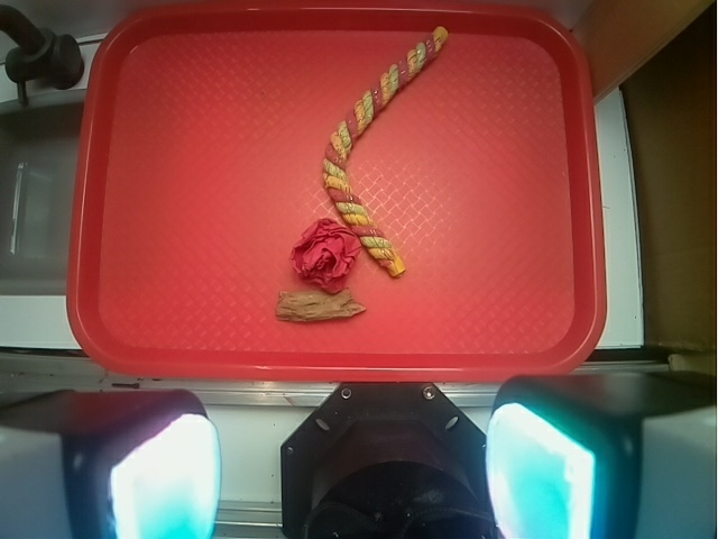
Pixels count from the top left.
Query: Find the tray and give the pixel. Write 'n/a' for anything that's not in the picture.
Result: x=134, y=202
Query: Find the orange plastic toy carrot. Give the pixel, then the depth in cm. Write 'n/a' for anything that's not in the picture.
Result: n/a
